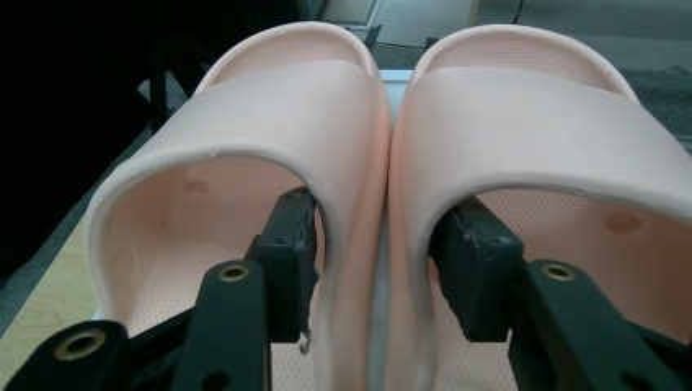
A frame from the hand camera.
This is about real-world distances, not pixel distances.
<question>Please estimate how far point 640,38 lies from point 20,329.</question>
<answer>228.1 centimeters</answer>
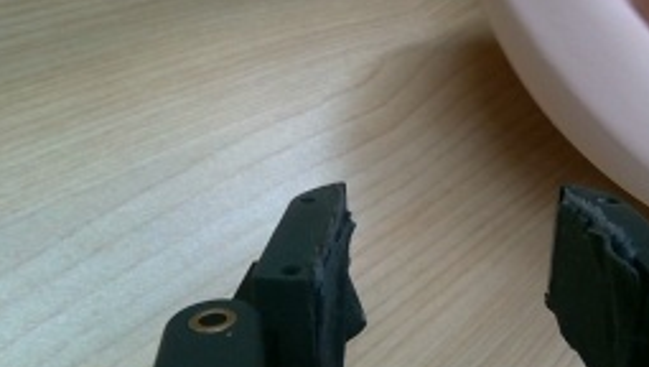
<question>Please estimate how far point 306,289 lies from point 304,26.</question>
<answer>14.0 centimeters</answer>
